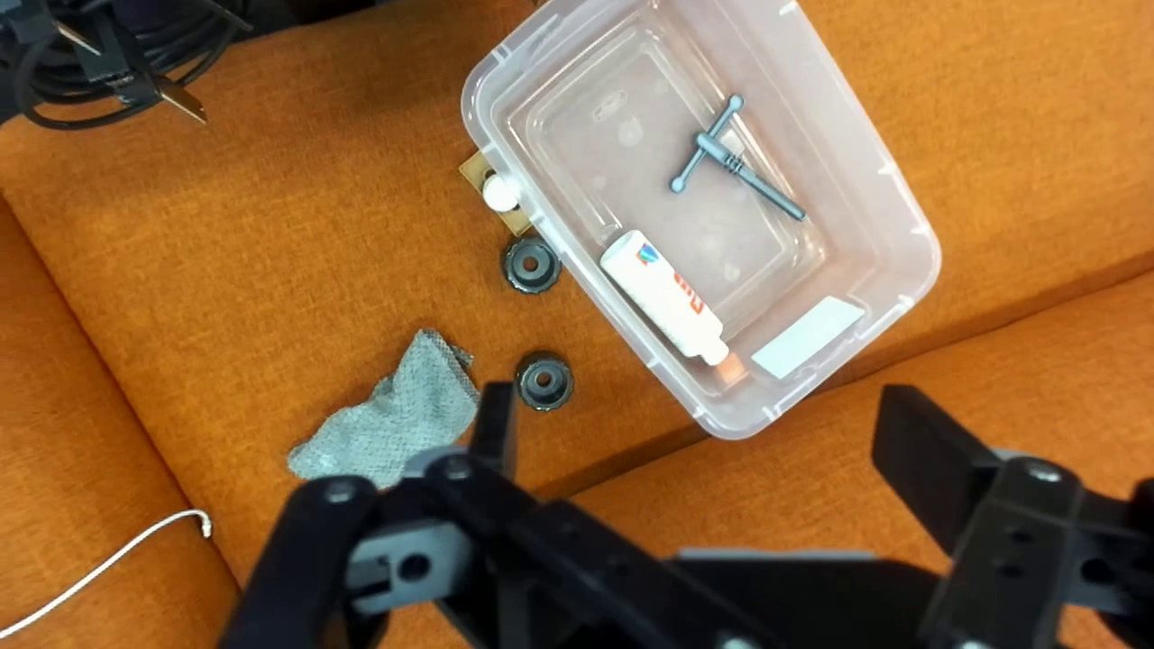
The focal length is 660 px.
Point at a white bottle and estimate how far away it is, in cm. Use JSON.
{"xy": [663, 293], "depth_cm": 64.0}
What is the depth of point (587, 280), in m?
0.558
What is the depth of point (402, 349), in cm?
65.6
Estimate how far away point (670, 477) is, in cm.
69.0
